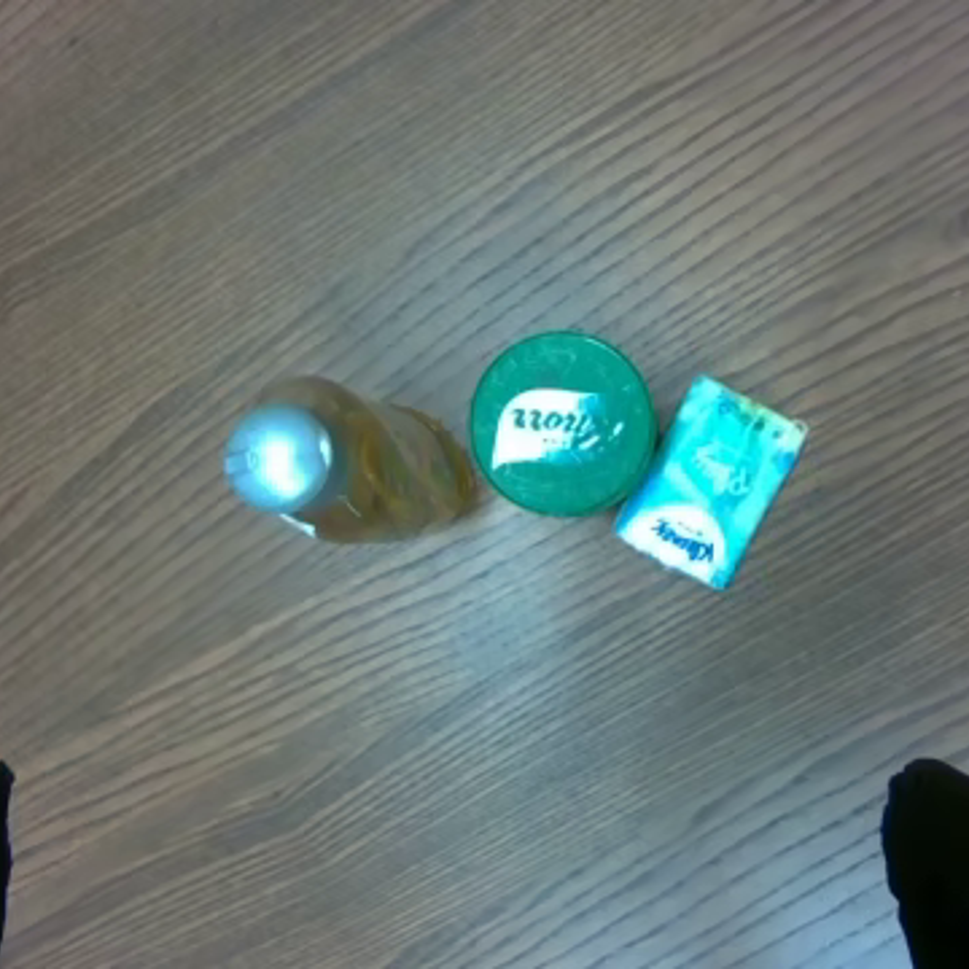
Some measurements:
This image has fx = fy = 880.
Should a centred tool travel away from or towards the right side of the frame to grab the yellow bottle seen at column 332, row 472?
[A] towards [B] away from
[B] away from
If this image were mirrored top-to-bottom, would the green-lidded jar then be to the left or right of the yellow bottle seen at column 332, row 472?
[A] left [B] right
[B] right
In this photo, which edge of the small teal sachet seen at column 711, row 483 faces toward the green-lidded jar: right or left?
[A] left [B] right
[A] left
